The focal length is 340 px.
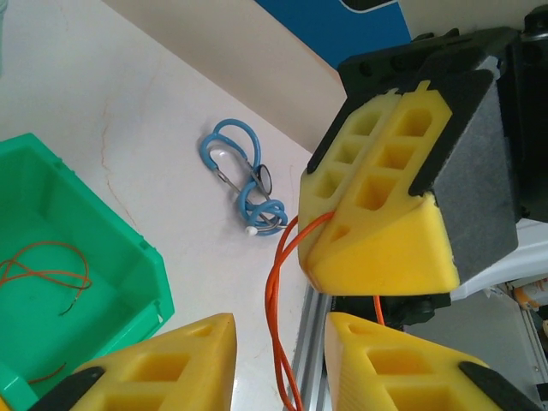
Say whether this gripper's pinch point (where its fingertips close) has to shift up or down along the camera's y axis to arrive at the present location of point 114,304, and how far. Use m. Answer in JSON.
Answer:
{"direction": "down", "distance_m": 0.053}

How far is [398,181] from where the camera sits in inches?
3.48

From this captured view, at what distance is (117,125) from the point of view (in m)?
0.407

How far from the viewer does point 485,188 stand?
9.0 cm

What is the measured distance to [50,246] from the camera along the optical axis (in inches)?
11.44

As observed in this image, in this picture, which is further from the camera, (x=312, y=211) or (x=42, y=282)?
(x=42, y=282)

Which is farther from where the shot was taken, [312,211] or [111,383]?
[312,211]

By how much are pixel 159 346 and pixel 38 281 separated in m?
0.264

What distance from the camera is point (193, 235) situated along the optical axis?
1.264 ft

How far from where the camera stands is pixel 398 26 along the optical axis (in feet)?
1.668

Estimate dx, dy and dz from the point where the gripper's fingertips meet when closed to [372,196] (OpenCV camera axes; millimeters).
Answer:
(27, -37, 4)

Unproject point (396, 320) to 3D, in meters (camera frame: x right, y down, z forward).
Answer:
(0.137, 0.129, 0.374)

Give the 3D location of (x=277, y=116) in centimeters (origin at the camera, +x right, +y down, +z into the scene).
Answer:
(0.6, -17.0, 65.1)

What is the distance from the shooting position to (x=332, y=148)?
0.116m

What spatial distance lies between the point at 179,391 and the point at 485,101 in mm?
94

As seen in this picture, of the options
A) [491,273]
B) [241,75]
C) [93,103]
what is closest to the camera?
[491,273]

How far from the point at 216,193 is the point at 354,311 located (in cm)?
23.3

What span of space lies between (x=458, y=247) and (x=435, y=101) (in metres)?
0.040

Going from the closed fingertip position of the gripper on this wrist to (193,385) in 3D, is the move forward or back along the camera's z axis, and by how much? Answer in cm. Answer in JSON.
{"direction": "back", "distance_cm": 3.6}

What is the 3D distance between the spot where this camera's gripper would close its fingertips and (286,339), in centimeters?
31.2

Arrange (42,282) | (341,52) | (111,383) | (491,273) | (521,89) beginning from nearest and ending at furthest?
(111,383)
(521,89)
(42,282)
(491,273)
(341,52)

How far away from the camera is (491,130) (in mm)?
87

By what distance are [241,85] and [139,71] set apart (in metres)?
0.200

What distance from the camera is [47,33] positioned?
16.53 inches

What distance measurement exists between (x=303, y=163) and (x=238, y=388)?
37.9 cm

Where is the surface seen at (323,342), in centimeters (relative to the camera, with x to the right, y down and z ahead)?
(5.9, 16.8, 40.9)

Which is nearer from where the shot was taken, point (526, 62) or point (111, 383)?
point (111, 383)
